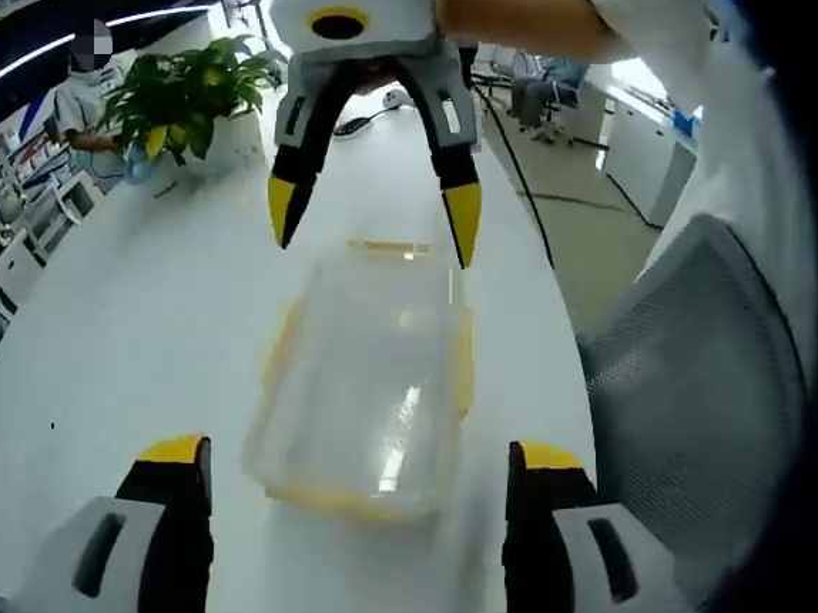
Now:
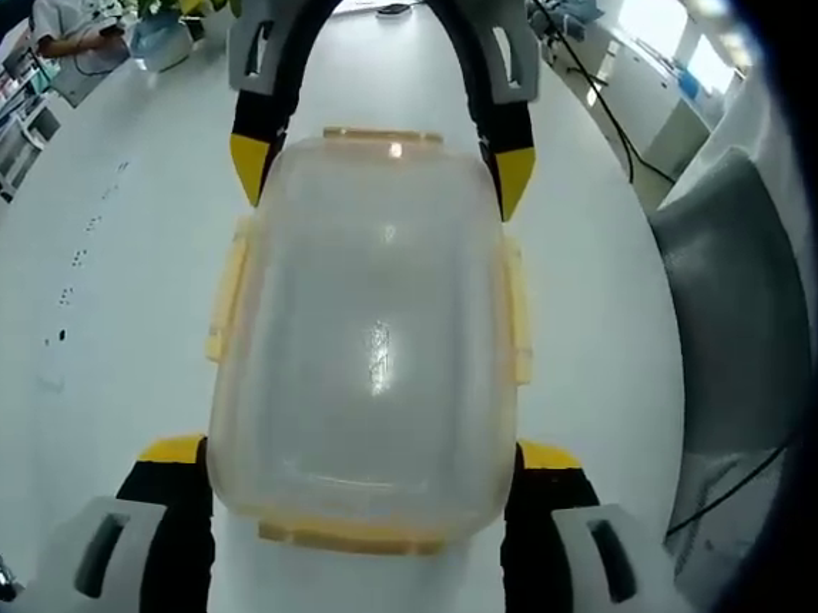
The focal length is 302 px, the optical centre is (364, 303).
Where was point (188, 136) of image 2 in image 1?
[148, 286]
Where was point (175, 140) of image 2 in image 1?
[140, 287]
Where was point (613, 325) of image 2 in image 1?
[463, 502]
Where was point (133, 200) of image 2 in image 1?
[107, 336]
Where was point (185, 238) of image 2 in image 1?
[130, 382]
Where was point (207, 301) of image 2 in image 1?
[135, 432]
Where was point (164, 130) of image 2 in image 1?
[136, 272]
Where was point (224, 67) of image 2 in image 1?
[191, 207]
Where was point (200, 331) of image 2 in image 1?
[129, 451]
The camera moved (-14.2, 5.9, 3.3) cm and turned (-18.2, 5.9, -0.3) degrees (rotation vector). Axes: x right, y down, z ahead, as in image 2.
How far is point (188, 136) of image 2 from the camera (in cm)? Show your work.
Same point in image 1: (148, 286)
Lens distortion: too large to triangulate
Depth by eye ≈ 25.7 cm
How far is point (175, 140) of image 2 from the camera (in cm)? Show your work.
Same point in image 1: (140, 287)
Lens distortion: too large to triangulate
Depth by eye ≈ 25.7 cm
